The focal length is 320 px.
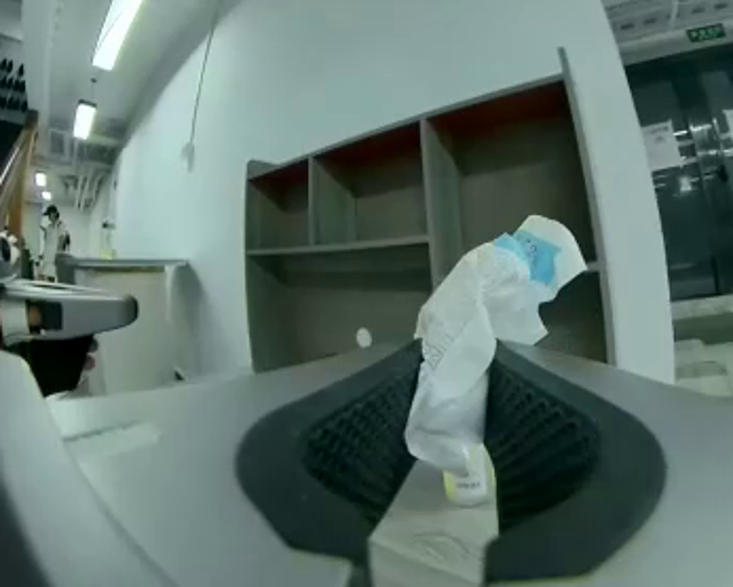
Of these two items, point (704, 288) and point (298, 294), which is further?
point (704, 288)

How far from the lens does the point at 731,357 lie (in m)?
1.478

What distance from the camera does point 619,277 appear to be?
417mm

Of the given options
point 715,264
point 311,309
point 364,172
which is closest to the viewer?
point 364,172

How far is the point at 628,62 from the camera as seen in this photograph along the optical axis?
5.681 feet

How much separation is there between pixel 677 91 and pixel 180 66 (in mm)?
4196

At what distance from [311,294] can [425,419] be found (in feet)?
2.754

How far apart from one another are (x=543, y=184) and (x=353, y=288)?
20.14 inches

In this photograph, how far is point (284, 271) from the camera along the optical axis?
99.4 cm

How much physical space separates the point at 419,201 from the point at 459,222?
0.135 m

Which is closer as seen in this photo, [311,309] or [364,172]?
[364,172]

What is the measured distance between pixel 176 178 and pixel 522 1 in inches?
77.20

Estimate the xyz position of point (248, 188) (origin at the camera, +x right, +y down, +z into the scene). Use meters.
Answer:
(-0.347, -0.278, 0.896)

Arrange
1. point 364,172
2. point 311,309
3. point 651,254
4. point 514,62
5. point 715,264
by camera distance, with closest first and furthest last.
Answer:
point 651,254
point 514,62
point 364,172
point 311,309
point 715,264

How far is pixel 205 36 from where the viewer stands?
1.586 meters

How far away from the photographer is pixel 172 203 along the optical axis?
1809 mm

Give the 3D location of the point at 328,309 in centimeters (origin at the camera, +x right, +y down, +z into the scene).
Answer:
(-10.0, 4.2, 89.3)

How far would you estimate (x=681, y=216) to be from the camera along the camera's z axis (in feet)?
6.020

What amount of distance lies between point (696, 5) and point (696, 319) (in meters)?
2.787

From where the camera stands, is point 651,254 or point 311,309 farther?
point 311,309

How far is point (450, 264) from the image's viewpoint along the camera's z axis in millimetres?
529

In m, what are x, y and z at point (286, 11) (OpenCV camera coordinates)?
(-0.399, -1.053, 0.971)

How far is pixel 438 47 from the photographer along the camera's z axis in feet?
1.846
